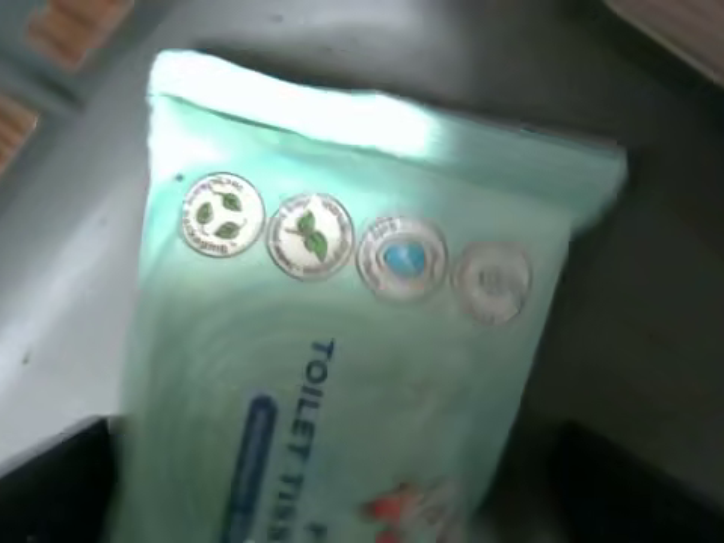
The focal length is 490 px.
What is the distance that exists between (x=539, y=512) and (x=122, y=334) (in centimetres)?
9.1

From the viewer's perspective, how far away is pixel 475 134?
8.9 centimetres

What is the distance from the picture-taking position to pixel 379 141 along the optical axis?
90 mm

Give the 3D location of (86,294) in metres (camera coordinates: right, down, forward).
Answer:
(-0.059, 0.005, 0.100)

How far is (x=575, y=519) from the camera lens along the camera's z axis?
8.6cm

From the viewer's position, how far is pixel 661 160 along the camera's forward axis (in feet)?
0.320

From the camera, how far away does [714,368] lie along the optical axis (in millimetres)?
96

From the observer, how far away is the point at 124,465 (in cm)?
8.6

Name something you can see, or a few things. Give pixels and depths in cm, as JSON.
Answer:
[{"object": "pale green toilet tissue pack", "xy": [343, 287], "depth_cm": 8.8}]

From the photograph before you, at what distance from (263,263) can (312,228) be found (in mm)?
11

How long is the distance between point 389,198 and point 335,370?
1.27 inches

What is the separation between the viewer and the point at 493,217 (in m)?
0.091

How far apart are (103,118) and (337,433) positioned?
79 millimetres

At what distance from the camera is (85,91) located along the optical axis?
0.307ft

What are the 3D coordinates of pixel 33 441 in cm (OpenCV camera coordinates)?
(-7.1, 3.7, 10.1)
